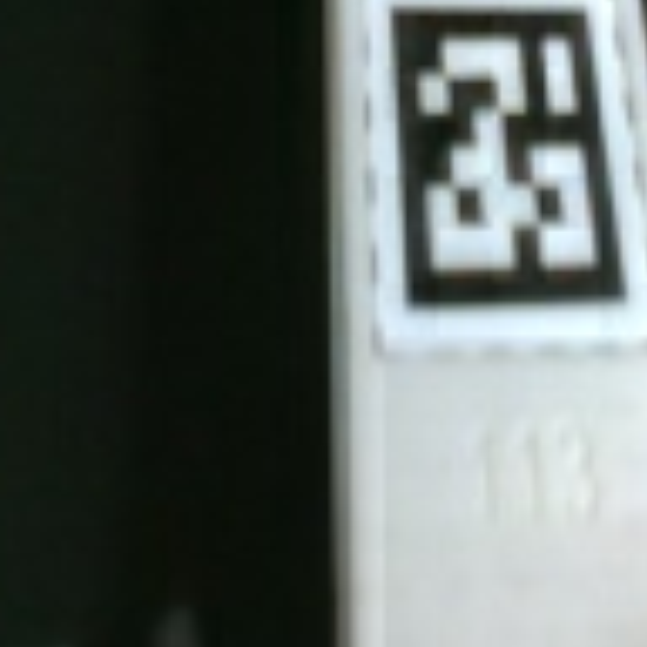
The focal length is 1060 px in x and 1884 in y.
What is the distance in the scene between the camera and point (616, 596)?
0.081m

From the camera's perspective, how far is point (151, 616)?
11.4cm

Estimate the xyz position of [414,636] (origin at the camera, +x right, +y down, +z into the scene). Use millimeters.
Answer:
(7, 13, 81)

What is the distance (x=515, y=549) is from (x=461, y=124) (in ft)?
0.078

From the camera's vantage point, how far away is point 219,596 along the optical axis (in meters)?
0.115

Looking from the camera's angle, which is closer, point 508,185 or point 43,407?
point 508,185

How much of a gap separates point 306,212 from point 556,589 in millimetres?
55

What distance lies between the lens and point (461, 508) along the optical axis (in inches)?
3.30

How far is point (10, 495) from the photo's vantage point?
0.118 meters

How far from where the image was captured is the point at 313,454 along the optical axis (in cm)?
12.0

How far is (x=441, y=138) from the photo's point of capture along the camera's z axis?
95 millimetres

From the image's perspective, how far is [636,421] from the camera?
0.086 meters

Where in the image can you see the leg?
[529,434]

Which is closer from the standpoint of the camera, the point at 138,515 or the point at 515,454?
the point at 515,454

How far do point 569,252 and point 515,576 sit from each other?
1.8 centimetres

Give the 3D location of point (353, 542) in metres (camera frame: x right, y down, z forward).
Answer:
(0.002, 0.010, 0.084)
